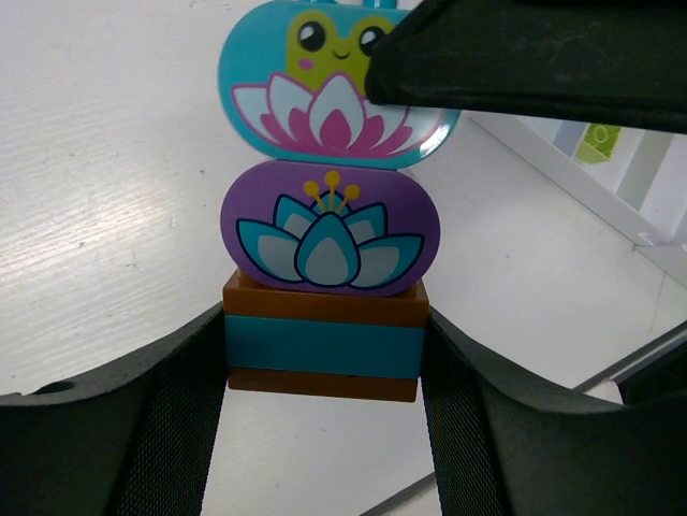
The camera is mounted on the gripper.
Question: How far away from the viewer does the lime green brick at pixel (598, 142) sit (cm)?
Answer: Roughly 33.6 cm from the viewpoint.

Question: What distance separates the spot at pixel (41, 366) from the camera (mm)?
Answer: It's roughly 261 mm from the lens.

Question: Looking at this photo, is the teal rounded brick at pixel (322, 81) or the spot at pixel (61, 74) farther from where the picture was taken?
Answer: The spot at pixel (61, 74) is more distant.

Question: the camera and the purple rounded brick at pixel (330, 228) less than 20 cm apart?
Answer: yes

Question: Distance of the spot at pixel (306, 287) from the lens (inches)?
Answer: 5.0 in, roughly.

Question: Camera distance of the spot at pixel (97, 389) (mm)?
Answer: The spot at pixel (97, 389) sits about 74 mm away.

